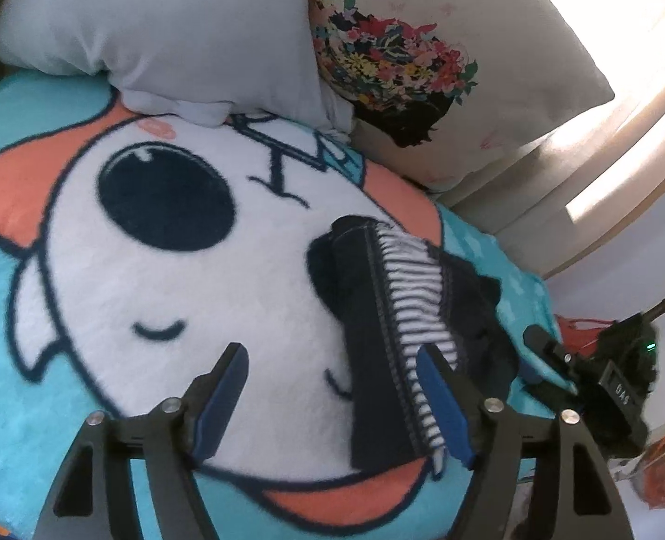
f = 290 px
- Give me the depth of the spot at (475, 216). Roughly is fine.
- roughly 499 mm
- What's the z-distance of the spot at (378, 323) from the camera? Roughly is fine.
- roughly 159 mm
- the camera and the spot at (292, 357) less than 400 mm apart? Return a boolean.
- true
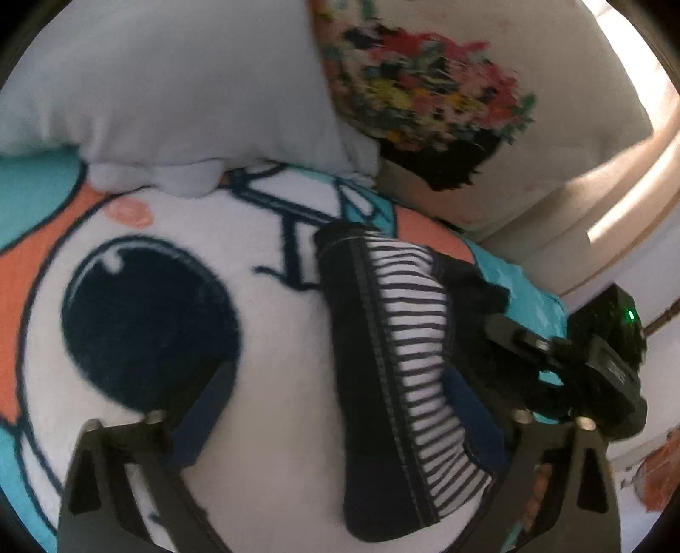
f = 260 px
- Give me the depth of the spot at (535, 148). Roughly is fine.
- roughly 151 mm
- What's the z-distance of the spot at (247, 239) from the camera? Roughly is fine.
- roughly 159 mm
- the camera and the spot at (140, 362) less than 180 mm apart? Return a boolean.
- true
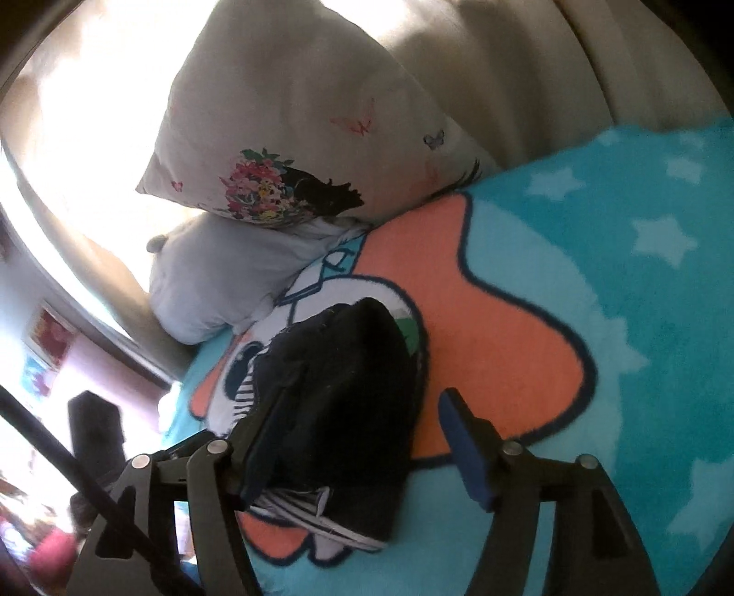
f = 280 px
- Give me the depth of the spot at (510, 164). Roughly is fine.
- roughly 276 mm
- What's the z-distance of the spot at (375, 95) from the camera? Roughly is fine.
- roughly 190 mm
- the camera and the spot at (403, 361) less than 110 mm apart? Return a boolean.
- false
